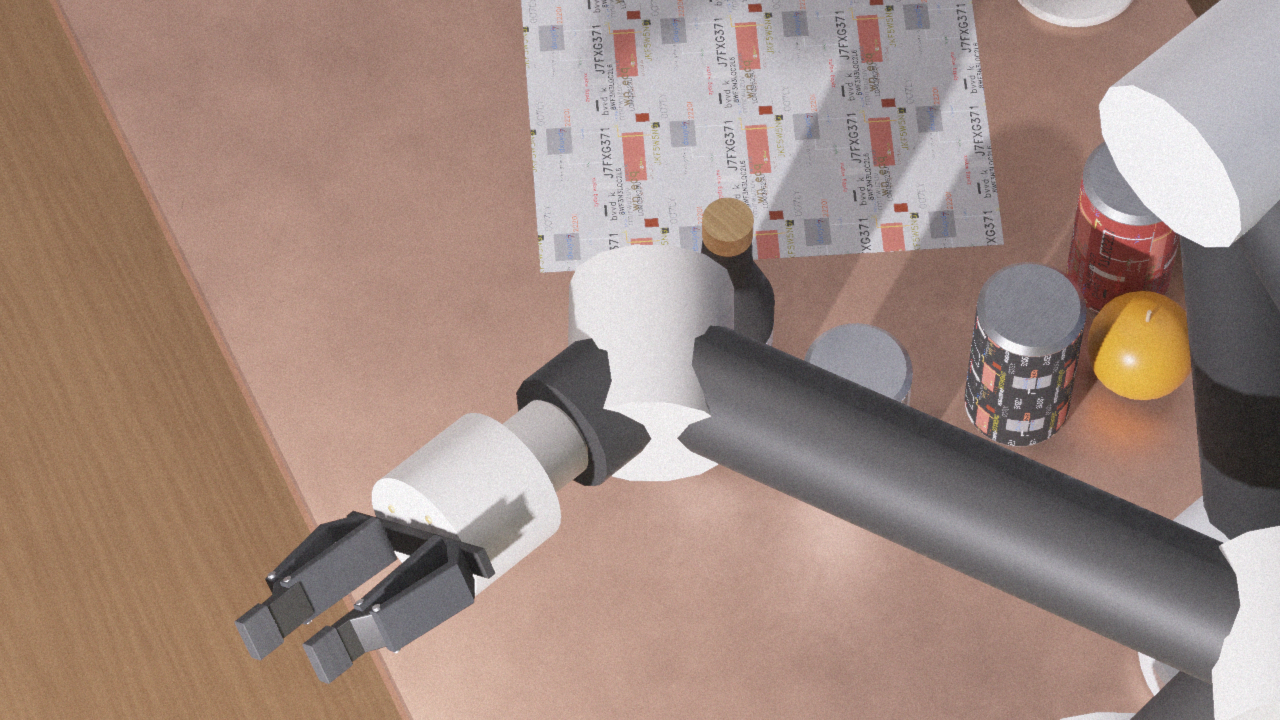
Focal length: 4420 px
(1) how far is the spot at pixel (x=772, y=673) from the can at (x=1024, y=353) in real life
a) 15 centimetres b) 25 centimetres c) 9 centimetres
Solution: b) 25 centimetres
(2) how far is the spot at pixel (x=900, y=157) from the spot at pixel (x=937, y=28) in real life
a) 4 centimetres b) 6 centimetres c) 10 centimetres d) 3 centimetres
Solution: c) 10 centimetres
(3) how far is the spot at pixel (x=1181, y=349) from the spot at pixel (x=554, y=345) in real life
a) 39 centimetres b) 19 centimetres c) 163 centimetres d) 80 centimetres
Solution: a) 39 centimetres
